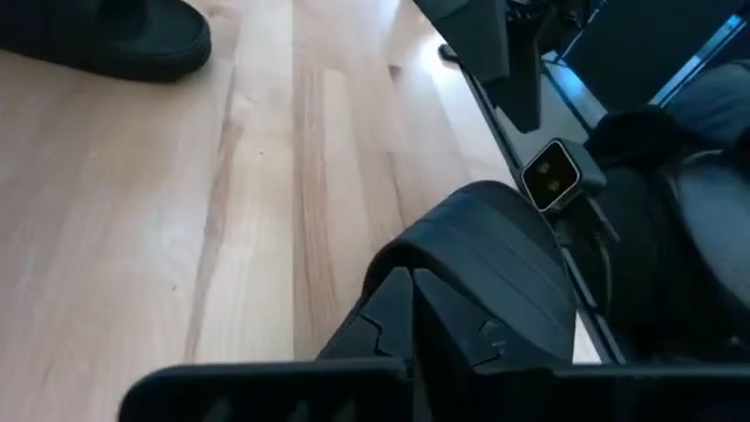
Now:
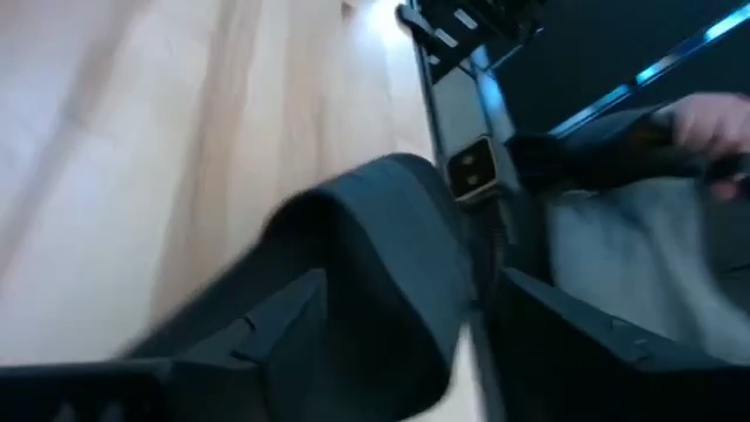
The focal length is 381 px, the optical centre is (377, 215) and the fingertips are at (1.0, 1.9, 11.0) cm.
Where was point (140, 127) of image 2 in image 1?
[256, 226]
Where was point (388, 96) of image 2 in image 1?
[452, 134]
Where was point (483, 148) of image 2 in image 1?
[557, 152]
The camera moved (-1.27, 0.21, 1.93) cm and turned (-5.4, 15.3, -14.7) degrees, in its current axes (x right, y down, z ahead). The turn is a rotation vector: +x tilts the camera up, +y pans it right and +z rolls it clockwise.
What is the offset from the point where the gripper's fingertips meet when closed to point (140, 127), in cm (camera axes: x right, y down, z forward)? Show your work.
In image 1: (256, 226)
Lens distortion: small, but the shift is too small to rely on once the turn is undone
Depth ≈ 16.7 cm
Right of the camera ≈ -10.6 cm
Down from the camera ≈ -3.9 cm
From the fingertips = (right, down, depth) - fingertips = (-10.6, -3.9, 16.7) - (1.0, 1.9, 11.0) = (-11.6, -5.8, 5.7) cm
Would the fingertips close on that exact spot? no
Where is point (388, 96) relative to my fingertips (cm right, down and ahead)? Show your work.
In image 1: (452, 134)
Lens distortion: small
With the camera's turn undone = (452, 134) rotated by (5.4, -15.3, 14.7) degrees = (373, 107)
Shift in x = 373 - 388 = -15 px
Pixels from centre = 373 - 377 = -4 px
Depth = (focal length × move right - pixels from centre × move ahead) / shift = (381 × (-1.27) - (-4) × 1.93) / (-15) = (-483.87 - (-7.72)) / (-15) = -476.15 / (-15) = 31.7 cm
Right of the camera = (x - centre x) × depth / focal length = (388 - 377) × 31.7 / 381 = 0.9 cm
Down from the camera = (y - centre y) × depth / focal length = (96 - 215) × 31.7 / 381 = -9.9 cm
From the fingertips = (right, down, depth) - fingertips = (0.9, -9.9, 31.7) - (1.0, 1.9, 11.0) = (-0.1, -11.8, 20.7) cm
Would the fingertips close on that exact spot? no
